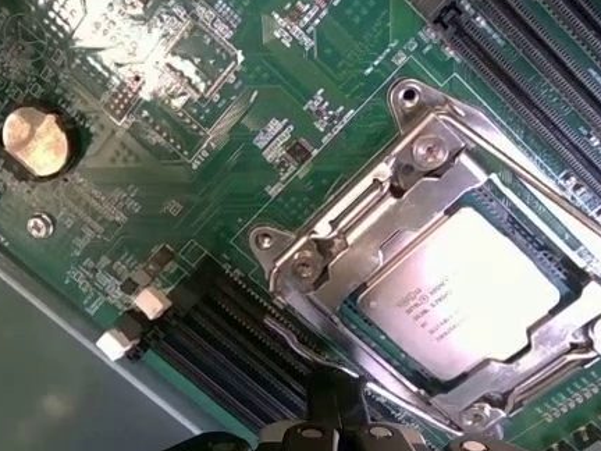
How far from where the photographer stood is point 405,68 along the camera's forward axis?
0.137 metres

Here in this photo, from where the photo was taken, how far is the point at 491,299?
0.149 metres

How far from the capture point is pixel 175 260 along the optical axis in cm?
16.7

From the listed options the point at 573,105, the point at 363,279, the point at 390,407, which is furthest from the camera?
the point at 390,407

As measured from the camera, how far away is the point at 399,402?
167 mm

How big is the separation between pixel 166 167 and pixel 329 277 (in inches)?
2.19

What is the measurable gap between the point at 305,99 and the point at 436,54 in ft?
0.113

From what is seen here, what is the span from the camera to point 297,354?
170 millimetres

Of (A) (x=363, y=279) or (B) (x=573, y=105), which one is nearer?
(B) (x=573, y=105)

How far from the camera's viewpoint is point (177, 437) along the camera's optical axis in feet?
0.593

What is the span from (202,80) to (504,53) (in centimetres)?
7.6

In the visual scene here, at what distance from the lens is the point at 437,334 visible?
155 mm

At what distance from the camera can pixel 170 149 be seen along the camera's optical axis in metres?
0.153

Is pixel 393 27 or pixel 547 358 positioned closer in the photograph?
pixel 393 27

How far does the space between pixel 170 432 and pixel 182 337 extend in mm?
36

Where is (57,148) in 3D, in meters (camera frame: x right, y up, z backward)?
(-0.068, 0.022, -0.152)

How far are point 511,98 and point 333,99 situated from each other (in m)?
0.044

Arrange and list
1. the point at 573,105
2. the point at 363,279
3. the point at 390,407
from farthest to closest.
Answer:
the point at 390,407 → the point at 363,279 → the point at 573,105

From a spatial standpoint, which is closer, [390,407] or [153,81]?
[153,81]

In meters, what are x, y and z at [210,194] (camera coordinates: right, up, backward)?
(-0.026, 0.009, -0.157)

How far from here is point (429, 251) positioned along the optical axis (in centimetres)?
14.6

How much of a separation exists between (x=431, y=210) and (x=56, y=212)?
0.366 feet

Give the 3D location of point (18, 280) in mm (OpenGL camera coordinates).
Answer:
(-89, -17, -171)
